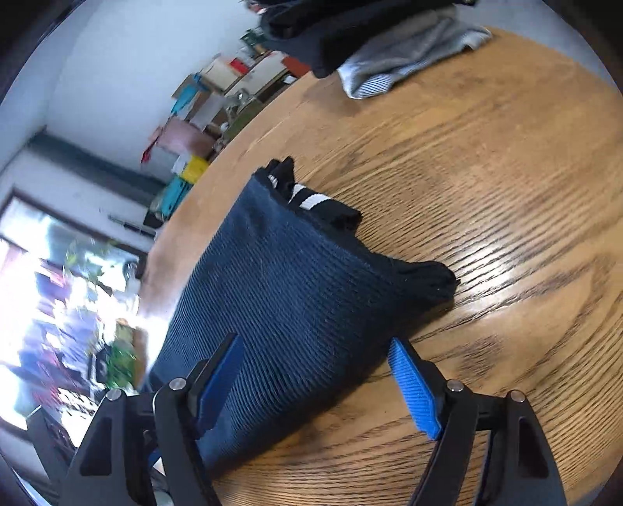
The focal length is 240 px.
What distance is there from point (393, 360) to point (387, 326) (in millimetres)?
16

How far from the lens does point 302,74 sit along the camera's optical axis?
133.6 centimetres

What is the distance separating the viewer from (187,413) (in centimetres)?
5.8

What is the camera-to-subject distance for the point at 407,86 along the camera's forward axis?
0.577 ft

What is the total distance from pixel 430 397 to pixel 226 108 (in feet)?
6.988

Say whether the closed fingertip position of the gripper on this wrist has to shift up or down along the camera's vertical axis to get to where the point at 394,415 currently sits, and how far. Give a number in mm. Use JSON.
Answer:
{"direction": "down", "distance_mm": 40}

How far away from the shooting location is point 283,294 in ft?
0.440

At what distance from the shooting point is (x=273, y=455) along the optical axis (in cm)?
14.2

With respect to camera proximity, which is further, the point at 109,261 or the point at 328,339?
the point at 109,261

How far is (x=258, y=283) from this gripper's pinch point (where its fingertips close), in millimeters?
49

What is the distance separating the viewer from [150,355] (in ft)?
1.332

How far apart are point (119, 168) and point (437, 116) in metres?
3.345

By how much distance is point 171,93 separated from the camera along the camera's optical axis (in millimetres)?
1571

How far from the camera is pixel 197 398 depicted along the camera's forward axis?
2.48 inches

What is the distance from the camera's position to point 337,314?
0.112 meters

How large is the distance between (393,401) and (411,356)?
0.138 feet

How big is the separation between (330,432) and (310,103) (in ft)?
1.283

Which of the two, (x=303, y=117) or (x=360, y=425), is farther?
(x=303, y=117)

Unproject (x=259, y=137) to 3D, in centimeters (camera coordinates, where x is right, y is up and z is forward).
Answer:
(-9.5, 23.7, 36.9)

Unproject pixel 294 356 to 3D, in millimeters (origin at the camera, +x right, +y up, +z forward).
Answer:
(-10, -44, 120)

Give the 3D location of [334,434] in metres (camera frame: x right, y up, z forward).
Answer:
(0.013, -0.100, 0.121)

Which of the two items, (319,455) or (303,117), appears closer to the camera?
(319,455)

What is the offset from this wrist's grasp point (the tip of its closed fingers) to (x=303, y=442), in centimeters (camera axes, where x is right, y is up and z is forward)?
(-0.7, -7.9, 0.2)

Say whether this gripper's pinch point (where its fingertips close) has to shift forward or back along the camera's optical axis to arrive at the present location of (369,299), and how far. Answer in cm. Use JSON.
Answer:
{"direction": "back", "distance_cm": 2.4}

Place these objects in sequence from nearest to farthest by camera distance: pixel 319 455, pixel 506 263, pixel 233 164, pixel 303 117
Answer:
pixel 506 263 < pixel 319 455 < pixel 303 117 < pixel 233 164

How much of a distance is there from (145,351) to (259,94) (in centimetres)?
210.1

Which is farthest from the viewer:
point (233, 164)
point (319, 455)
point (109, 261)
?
point (109, 261)
